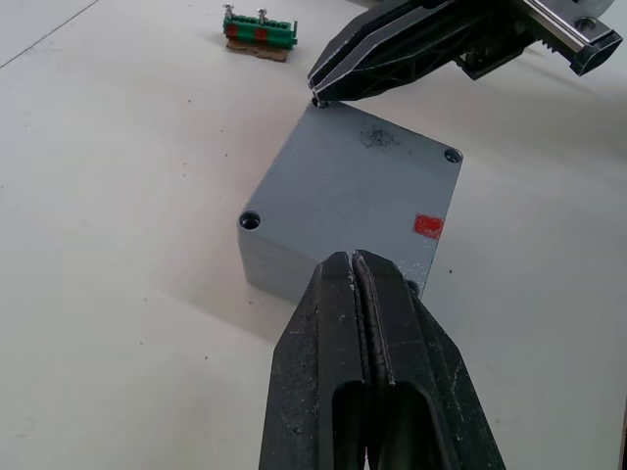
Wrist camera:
What is the distance between pixel <209, 358> and pixel <582, 45>, measured point to point (inches)? 7.2 inches
What is the distance between pixel <402, 204> and pixel <410, 179>, measured point to point (inches)? 0.5 inches
What is the distance between pixel <417, 211> and pixel <327, 314>, measured point to point (inches)? 3.5 inches
Find the depth of pixel <327, 314>. (in inches) 2.7 inches
Say the depth of pixel <330, 47>. (in inches) 6.2 inches
How far off is pixel <582, 45> from whoever took this picture (inches)? 5.0 inches
What distance separates pixel <402, 204> from the camera (inches)? 5.8 inches
Check: pixel <417, 211> nearer than 12 inches to camera? Answer yes or no. Yes
